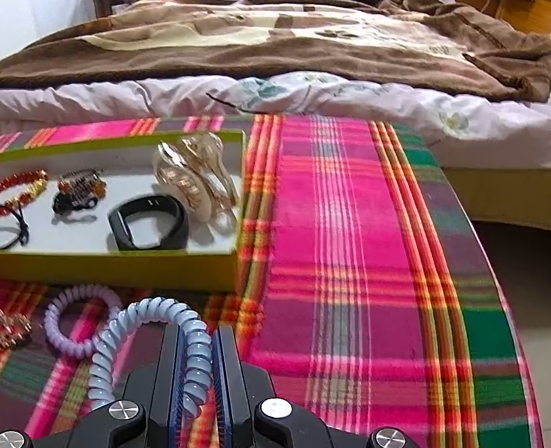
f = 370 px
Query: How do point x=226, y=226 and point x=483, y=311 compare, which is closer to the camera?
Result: Point x=483, y=311, by the look of it.
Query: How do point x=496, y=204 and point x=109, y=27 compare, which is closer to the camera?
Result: Point x=496, y=204, by the look of it.
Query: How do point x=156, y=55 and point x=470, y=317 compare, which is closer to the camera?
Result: Point x=470, y=317, by the look of it.
